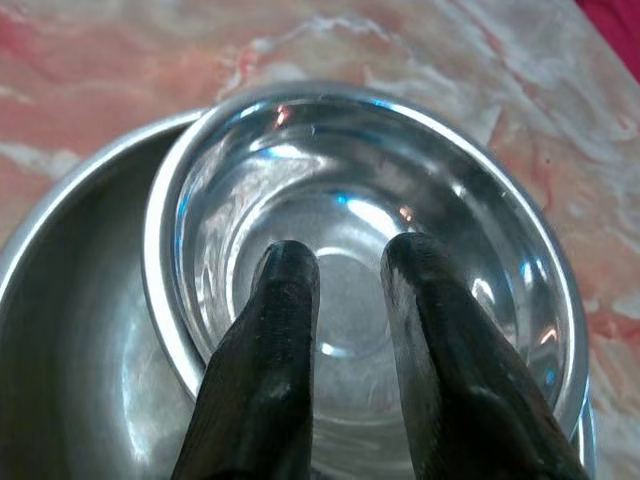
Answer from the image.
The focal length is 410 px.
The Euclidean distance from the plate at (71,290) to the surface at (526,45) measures 0.41 m.
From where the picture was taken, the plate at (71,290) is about 0.12 m away.
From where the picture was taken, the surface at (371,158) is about 0.17 m away.
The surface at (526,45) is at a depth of 0.37 m.
